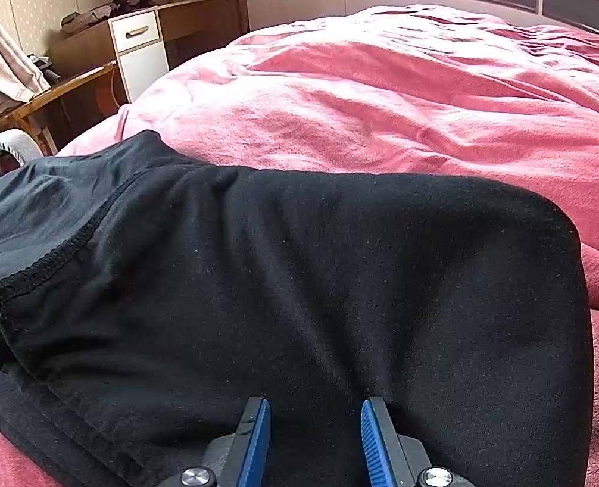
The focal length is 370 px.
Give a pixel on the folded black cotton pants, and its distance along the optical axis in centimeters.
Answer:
(292, 276), 14.4 centimeters

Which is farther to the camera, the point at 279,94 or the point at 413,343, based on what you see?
the point at 279,94

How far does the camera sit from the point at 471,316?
119 millimetres

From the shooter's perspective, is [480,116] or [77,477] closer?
[77,477]

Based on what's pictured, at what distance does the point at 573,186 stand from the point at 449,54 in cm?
32.7

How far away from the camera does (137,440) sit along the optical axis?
0.103 meters

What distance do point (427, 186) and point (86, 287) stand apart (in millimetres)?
154

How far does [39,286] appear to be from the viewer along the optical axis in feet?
0.441

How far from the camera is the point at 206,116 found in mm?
344

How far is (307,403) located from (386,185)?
0.094 m

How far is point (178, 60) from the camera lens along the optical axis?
78.44 inches

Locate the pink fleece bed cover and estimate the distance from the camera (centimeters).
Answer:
(524, 121), 26.1 centimeters

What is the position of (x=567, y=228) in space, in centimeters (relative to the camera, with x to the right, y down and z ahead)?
(11.2, -1.2, 12.5)

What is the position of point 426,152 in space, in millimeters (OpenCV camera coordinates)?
(101, -77, 280)

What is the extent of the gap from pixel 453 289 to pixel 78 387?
0.149 m

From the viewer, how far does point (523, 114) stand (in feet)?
0.938

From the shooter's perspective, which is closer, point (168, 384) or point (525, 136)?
point (168, 384)

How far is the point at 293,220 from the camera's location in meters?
0.159

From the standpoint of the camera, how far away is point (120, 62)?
132.3 cm
